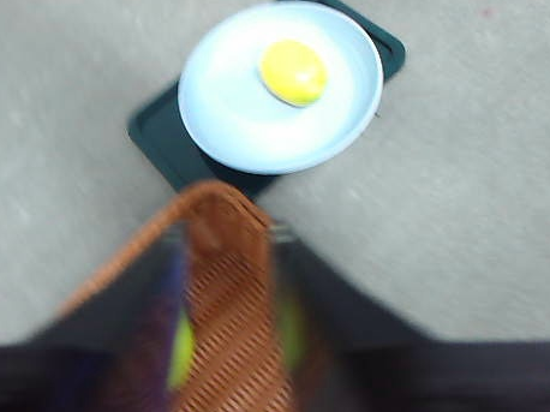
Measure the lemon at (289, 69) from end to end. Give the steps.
Physical span ≈ 6.8 cm
Edge pixels: (262, 56), (324, 87)
Span in pixels = √((324 − 262)² + (87 − 56)²) = 69 px
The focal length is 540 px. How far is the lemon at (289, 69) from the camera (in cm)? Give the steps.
Distance = focal length × physical span ÷ span in pixels = 540 × 6.8 ÷ 69 = 53.2 cm
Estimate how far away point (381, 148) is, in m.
0.510
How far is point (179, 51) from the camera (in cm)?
63.1
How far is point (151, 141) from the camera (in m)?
0.570
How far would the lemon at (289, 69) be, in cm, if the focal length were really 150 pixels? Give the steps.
Distance = focal length × physical span ÷ span in pixels = 150 × 6.8 ÷ 69 = 14.8 cm
